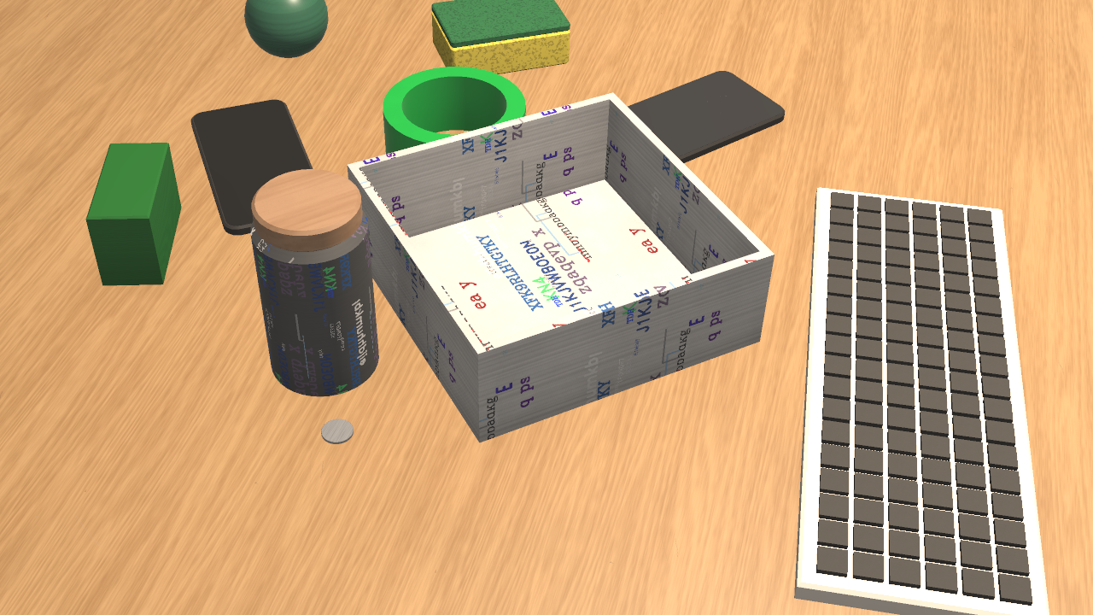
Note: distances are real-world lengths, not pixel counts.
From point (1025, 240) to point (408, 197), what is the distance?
43.3 centimetres

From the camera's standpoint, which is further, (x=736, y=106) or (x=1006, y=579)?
(x=736, y=106)

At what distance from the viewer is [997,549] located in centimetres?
73.6

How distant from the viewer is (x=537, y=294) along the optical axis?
35.68 inches

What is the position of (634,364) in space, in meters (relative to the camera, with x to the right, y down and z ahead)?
(0.054, 0.035, 0.834)

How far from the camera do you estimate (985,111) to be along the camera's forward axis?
3.567ft

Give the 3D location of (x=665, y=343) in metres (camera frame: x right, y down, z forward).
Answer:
(0.073, 0.022, 0.836)

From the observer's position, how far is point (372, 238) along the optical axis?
2.919 ft

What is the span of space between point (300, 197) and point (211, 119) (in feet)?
1.005

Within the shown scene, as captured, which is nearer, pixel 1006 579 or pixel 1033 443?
pixel 1006 579

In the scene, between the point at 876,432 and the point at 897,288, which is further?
the point at 897,288

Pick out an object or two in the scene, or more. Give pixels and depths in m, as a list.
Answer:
- phone [246, 155]: 1.008 m
- block [134, 214]: 0.872 m

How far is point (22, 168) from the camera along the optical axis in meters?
1.004

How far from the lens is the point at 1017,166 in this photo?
3.386 ft

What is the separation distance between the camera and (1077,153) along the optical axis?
1.046 m

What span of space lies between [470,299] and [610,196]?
0.150m

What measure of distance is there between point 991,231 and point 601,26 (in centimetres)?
39.3

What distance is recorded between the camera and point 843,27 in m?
1.180
